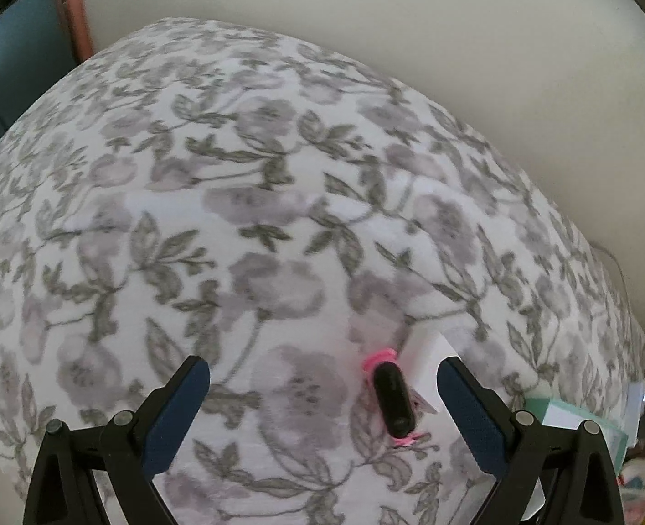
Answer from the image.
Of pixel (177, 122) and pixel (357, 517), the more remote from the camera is pixel (177, 122).
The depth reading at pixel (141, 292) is 0.17 meters.
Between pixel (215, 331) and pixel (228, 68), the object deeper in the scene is pixel (228, 68).
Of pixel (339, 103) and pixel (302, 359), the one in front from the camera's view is pixel (302, 359).
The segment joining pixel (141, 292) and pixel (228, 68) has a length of 0.30 meters.
